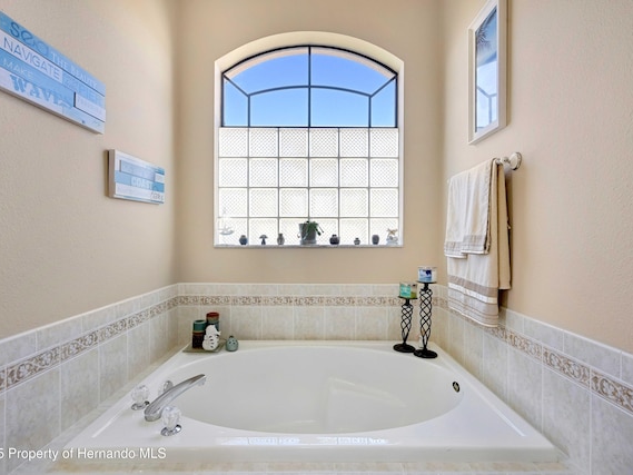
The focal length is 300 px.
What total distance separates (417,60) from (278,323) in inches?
80.0

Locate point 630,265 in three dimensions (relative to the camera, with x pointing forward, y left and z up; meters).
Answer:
(0.77, -0.81, -0.07)

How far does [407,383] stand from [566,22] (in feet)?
5.74

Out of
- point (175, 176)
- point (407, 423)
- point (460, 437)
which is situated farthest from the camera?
point (175, 176)

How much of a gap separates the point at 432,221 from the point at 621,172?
4.15ft

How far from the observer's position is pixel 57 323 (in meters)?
1.10

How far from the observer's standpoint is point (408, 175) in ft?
6.76

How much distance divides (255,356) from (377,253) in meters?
1.03

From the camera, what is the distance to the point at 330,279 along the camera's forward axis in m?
2.05

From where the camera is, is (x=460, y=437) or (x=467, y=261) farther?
(x=467, y=261)

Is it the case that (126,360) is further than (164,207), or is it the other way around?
(164,207)

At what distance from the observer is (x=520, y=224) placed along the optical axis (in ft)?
3.98

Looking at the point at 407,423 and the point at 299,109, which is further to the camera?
the point at 299,109

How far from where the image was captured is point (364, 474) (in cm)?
93

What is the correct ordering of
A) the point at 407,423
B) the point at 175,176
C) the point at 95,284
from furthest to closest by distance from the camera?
the point at 175,176
the point at 407,423
the point at 95,284

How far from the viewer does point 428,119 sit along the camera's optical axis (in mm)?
2053

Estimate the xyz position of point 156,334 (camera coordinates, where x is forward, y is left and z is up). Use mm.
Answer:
(1781, 943, -570)

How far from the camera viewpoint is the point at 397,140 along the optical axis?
2.24 meters

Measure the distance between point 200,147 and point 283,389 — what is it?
66.0 inches

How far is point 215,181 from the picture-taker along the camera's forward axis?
6.81 feet

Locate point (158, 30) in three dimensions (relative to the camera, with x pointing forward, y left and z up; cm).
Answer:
(182, 95, 125)

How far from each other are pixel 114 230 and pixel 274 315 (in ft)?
3.49

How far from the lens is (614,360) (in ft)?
2.64
